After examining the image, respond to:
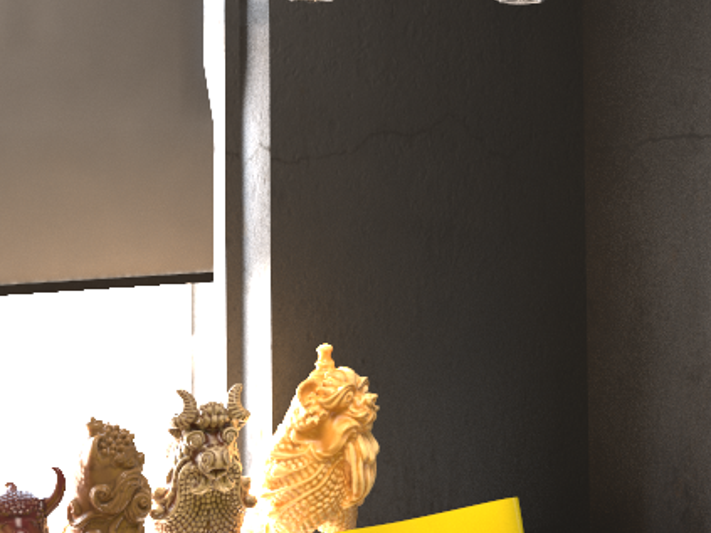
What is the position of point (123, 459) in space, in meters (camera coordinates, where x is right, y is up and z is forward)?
(-0.54, -0.45, 3.67)

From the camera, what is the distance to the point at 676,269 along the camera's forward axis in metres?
4.41

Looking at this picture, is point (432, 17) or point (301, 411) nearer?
point (301, 411)

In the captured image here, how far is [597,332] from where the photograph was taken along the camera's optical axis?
4.78 m

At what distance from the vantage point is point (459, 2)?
4.53 meters

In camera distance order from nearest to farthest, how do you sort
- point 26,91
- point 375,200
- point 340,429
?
point 340,429 < point 26,91 < point 375,200

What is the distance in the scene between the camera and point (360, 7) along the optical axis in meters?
4.37

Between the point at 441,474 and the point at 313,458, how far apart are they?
0.83m

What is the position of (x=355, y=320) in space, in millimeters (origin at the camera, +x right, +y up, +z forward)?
(3, -154, 4438)

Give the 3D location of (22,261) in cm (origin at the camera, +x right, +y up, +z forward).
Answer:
(-91, 2, 420)

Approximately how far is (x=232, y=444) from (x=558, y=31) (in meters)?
1.76

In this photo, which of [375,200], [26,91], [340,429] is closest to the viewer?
[340,429]

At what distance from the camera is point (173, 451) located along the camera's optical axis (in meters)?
3.84

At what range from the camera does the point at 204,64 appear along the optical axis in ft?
14.6

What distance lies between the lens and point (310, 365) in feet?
14.4

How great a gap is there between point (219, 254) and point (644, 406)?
1372 millimetres

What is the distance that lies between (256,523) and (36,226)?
101cm

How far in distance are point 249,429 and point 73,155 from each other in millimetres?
953

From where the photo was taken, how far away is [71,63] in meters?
4.22

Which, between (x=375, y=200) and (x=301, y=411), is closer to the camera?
(x=301, y=411)

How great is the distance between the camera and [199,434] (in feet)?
12.4

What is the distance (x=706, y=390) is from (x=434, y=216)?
0.96 metres

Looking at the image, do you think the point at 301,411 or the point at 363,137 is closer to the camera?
the point at 301,411
